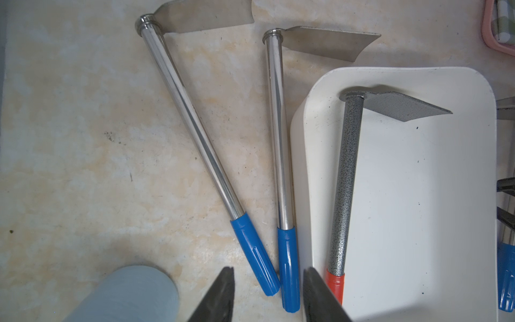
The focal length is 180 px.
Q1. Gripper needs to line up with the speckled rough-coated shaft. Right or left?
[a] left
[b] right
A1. [b]

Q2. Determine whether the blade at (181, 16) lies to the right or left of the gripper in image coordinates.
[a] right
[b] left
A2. [b]

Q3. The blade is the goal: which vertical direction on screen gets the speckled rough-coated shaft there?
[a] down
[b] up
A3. [b]

